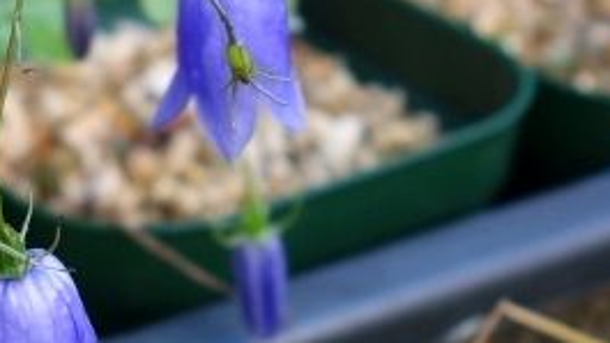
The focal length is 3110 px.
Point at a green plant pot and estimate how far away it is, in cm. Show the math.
Position in the image: (323, 212)
Edges: (33, 235), (530, 84)
Size in the image = √((530 − 33)² + (235 − 84)²) = 519 px
True size ≈ 6.8 cm
Depth = focal length × true size ÷ size in the image = 3110 × 6.8 ÷ 519 = 40.7 cm
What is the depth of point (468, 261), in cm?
39.9
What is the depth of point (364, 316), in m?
0.389
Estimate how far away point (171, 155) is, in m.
0.427
